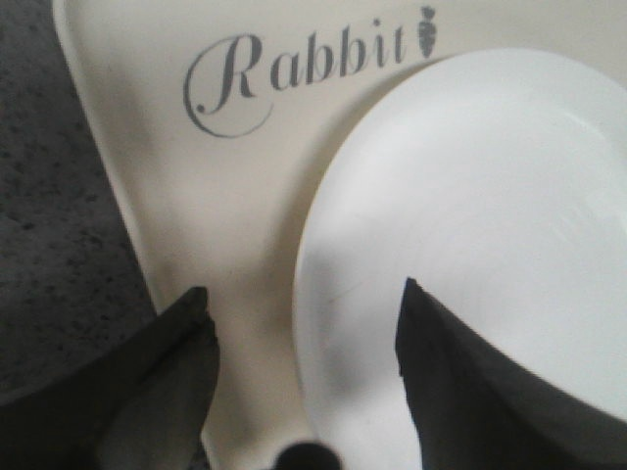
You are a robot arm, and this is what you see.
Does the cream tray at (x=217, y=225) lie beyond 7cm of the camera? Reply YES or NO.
YES
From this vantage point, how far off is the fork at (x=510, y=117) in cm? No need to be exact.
I can't see the fork here.
